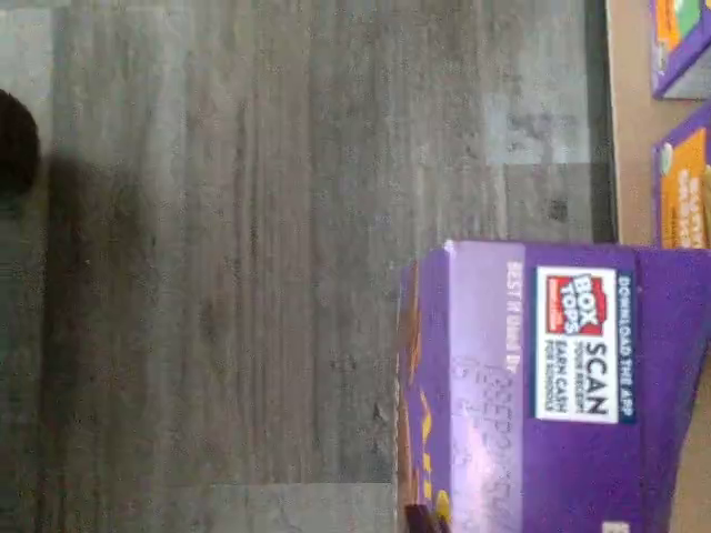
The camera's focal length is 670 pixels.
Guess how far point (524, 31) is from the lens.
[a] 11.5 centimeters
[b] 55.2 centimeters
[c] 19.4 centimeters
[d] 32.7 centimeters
[b]
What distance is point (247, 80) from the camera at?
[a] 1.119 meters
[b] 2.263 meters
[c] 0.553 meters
[c]
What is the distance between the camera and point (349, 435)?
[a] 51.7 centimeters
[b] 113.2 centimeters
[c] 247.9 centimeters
[a]
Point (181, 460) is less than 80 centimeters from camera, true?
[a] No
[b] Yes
[b]
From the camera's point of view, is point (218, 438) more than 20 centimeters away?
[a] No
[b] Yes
[b]
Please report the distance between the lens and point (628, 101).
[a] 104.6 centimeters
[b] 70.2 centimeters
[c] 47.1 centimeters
[c]
